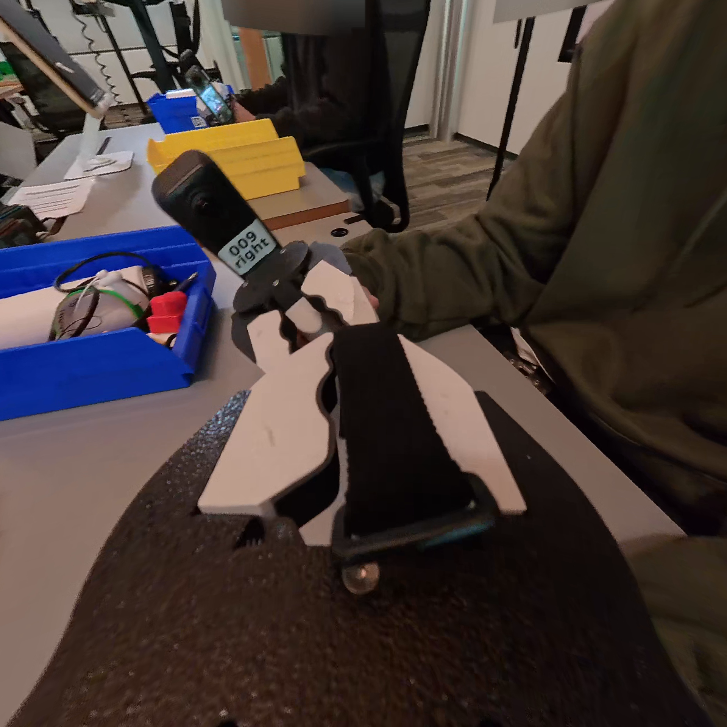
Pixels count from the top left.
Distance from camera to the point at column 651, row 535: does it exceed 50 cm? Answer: No
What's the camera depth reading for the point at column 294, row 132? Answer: 83.7 cm
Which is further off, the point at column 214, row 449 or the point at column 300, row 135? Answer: The point at column 300, row 135
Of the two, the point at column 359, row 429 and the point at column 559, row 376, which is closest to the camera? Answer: The point at column 359, row 429
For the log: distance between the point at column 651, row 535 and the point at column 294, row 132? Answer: 105.7 cm
